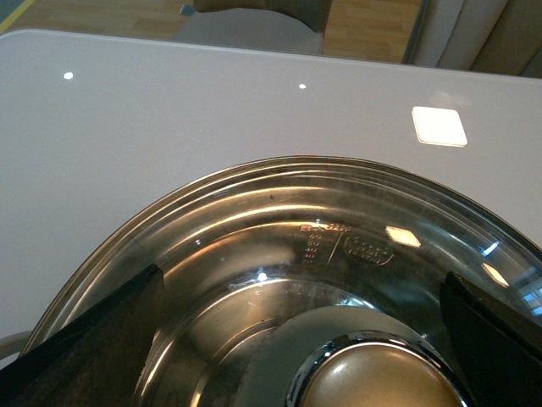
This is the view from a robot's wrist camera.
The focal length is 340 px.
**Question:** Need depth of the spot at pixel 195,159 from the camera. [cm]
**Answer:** approximately 37.9 cm

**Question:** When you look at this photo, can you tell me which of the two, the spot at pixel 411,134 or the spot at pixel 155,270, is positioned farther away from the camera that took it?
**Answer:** the spot at pixel 411,134

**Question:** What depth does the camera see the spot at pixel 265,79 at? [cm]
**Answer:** approximately 46.3 cm

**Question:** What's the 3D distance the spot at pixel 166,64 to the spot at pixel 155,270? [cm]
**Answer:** approximately 45.0 cm

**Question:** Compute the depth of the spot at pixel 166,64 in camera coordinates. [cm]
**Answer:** approximately 47.2 cm

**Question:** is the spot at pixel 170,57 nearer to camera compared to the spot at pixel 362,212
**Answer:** no

